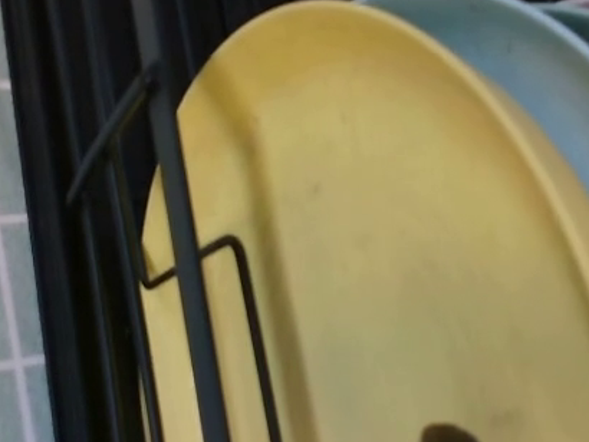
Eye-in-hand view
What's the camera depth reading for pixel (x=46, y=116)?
27.6 cm.

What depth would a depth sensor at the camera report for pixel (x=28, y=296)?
27.9 cm.

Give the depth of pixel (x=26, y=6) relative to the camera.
28.4 cm.

